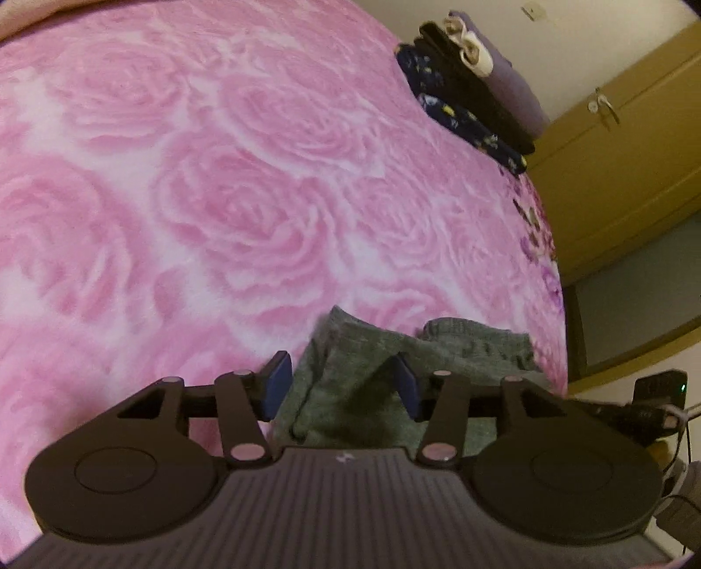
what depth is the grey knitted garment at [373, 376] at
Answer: Depth: 159 mm.
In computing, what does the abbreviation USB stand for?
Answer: Universal Serial Bus
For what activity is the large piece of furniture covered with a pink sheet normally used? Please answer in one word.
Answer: Sleeping
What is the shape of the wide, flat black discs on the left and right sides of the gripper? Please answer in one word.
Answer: Round
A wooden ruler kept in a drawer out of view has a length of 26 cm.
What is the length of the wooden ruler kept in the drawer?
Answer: The wooden ruler is 26 cm long.
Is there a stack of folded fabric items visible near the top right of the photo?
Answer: Yes, there is.
